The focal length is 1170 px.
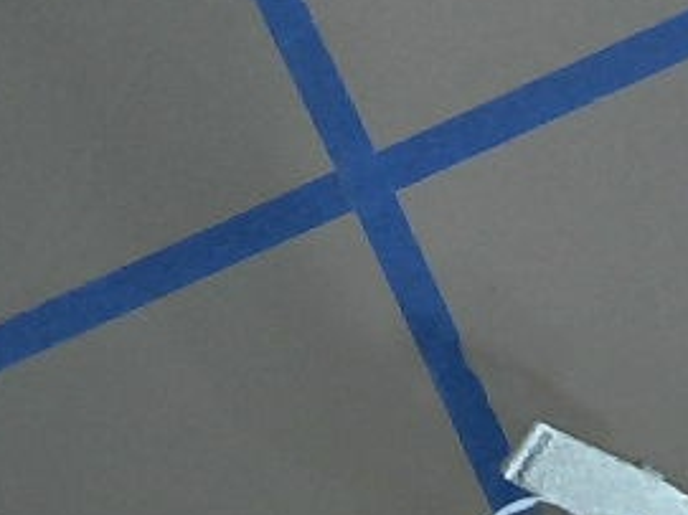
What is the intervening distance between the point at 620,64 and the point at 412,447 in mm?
99

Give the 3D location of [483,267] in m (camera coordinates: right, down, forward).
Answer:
(0.032, 0.002, 0.264)

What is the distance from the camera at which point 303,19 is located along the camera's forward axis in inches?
10.42

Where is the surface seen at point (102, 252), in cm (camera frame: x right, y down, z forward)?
(-5.4, -0.1, 27.6)

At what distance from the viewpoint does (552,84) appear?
0.258m

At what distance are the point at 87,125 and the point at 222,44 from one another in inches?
1.41

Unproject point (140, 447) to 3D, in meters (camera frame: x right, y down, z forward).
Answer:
(-0.046, 0.044, 0.280)

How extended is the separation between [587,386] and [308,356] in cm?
6.4

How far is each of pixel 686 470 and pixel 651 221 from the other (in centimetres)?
5.8

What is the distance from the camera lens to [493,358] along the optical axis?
266mm

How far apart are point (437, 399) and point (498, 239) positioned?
0.039 meters

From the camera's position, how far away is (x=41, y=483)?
11.17 inches

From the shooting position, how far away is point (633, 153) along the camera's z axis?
25.7cm

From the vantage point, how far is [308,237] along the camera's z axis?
269 mm

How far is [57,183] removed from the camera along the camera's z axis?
27.6 centimetres

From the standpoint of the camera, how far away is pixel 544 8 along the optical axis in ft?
0.842

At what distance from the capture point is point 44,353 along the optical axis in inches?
11.05

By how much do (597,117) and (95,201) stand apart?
0.379 feet
